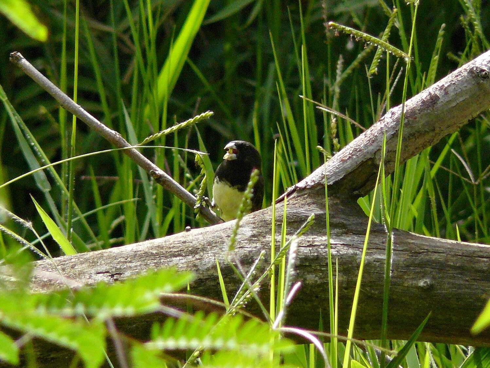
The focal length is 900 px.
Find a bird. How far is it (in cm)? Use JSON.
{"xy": [237, 178], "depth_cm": 94.2}
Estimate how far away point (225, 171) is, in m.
0.953
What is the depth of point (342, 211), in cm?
63.2
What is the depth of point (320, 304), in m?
0.596
